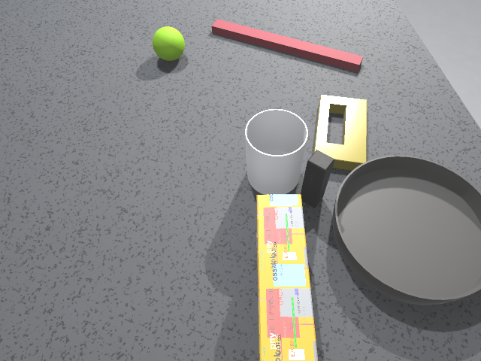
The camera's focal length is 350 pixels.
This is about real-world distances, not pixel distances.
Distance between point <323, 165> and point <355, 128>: 11 cm
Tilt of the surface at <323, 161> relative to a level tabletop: 0°
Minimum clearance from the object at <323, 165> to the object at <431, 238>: 1 cm
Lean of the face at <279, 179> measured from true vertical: 1°
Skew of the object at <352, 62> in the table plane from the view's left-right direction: 26°
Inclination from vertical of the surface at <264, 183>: 1°
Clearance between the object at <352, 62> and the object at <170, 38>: 5 cm
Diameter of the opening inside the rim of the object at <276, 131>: 5 cm
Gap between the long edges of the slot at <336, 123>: 2 cm
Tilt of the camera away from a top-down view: 34°
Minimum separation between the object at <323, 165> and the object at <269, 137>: 1 cm
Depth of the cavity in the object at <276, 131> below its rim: 5 cm
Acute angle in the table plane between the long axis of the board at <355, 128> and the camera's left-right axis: 78°
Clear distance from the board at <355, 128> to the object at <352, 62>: 6 cm
